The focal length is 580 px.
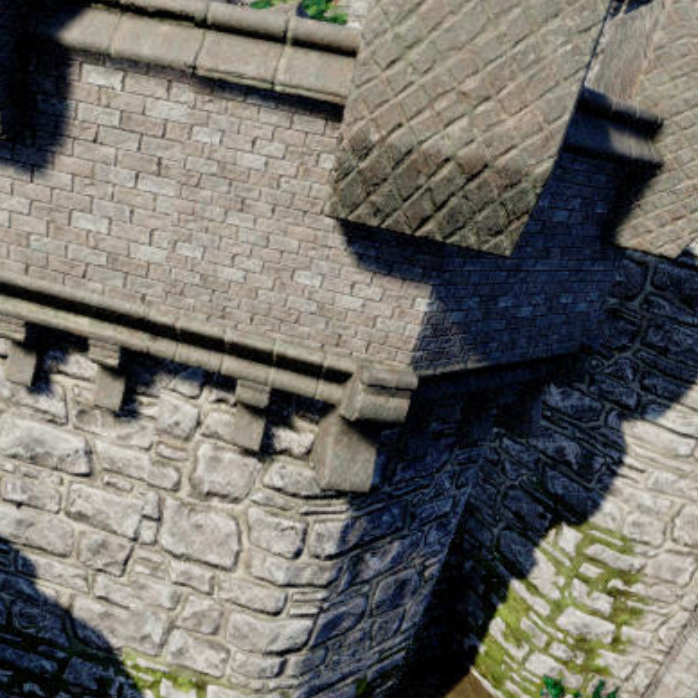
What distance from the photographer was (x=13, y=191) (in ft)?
15.2

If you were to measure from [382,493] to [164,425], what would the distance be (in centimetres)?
257

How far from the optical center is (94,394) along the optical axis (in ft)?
18.6

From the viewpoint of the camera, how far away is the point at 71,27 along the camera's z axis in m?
4.09

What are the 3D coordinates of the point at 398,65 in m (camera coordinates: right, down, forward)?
(0.29, -1.79, 3.60)

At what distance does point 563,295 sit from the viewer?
637cm

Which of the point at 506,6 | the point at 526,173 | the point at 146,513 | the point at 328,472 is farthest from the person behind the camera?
the point at 146,513

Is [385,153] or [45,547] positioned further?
[45,547]

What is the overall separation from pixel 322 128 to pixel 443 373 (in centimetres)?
244

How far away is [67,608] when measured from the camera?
7.04 metres

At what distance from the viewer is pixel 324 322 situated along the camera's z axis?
4976 millimetres

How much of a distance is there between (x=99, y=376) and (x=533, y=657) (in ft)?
34.5

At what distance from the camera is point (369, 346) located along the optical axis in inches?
199

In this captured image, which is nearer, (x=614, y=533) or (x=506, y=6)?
(x=506, y=6)

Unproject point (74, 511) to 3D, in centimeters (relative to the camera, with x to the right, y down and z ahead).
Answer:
(-324, 190, 648)

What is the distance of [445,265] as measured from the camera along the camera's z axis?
4.83m

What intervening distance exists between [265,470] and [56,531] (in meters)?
2.82

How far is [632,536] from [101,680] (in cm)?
875

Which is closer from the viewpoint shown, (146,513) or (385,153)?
(385,153)

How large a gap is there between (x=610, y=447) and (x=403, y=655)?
4904 mm

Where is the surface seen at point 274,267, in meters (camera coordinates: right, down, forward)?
(-0.66, -0.70, 4.80)

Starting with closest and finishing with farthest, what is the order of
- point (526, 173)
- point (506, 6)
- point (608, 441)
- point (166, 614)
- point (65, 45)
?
point (506, 6) → point (526, 173) → point (65, 45) → point (166, 614) → point (608, 441)

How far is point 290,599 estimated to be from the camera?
6762mm
